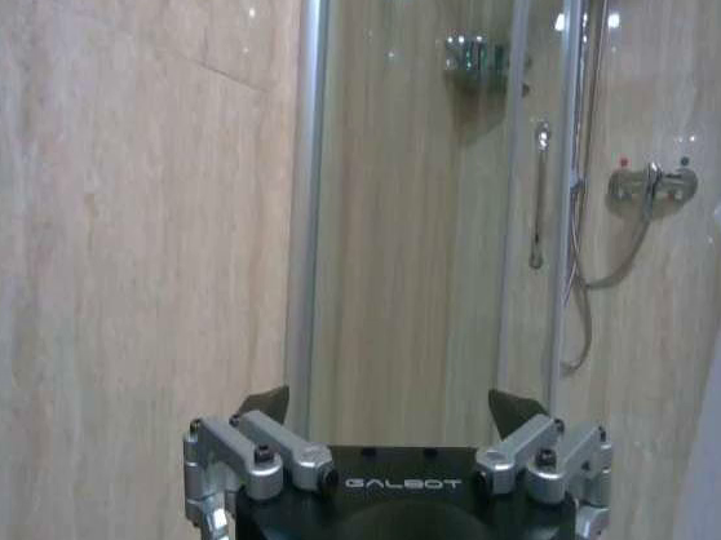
the surface at (312, 53) → the surface at (109, 490) length ... 25 in
camera depth of the surface at (312, 53) ... 31 in
real distance the surface at (675, 379) to the surface at (480, 212) ... 36 in
front-most of the surface at (310, 58), the surface at (480, 212) ... The surface at (480, 212)
the surface at (604, 76) camera range ... 49 in
the surface at (178, 291) vs the surface at (675, 379) farther ... The surface at (675, 379)
